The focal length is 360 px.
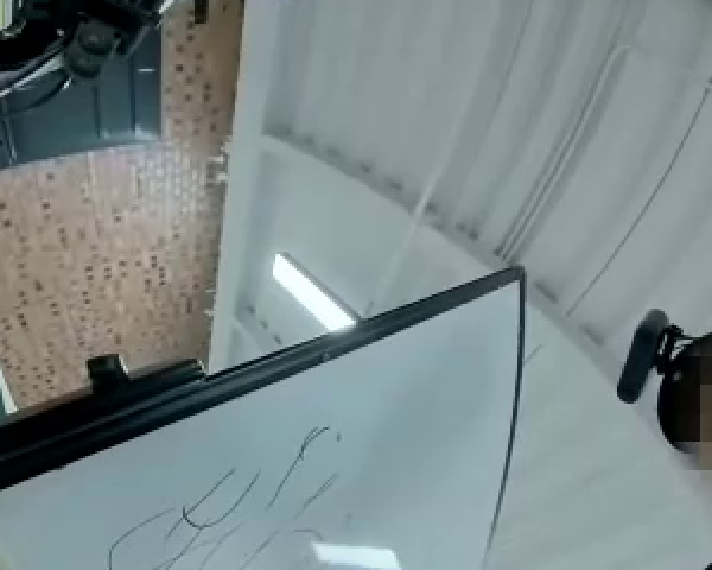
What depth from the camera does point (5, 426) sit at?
0.394 feet

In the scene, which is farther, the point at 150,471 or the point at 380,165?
the point at 380,165

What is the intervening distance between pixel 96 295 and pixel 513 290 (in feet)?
8.338

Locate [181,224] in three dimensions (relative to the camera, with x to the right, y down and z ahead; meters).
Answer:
(-1.197, -0.491, 2.427)

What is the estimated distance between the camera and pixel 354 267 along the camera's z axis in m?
2.407

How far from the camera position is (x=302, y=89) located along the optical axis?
8.070 ft

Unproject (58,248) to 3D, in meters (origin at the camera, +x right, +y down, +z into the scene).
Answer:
(-1.768, -0.356, 1.759)

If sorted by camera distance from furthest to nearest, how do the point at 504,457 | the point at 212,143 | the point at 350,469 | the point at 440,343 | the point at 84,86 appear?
1. the point at 212,143
2. the point at 84,86
3. the point at 504,457
4. the point at 440,343
5. the point at 350,469

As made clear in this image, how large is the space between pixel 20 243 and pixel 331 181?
1.903 meters

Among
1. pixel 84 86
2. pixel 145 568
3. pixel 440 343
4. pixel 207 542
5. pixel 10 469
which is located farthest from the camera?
pixel 84 86

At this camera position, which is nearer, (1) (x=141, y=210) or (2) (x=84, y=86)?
(2) (x=84, y=86)

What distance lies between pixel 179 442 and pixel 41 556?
12.9 centimetres

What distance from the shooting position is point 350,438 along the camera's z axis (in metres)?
0.328

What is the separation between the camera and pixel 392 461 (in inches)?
15.08

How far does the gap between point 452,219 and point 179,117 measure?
1.647m

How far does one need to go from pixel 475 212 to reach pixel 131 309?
2391 mm

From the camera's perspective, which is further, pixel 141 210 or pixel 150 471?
pixel 141 210

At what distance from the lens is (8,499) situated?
0.114 metres

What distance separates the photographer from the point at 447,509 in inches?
19.84

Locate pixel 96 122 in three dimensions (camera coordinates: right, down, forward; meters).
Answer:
(-0.860, -0.665, 1.089)

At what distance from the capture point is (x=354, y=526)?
1.124ft

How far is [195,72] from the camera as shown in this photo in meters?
1.968

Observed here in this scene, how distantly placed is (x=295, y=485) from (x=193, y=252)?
2.680 m
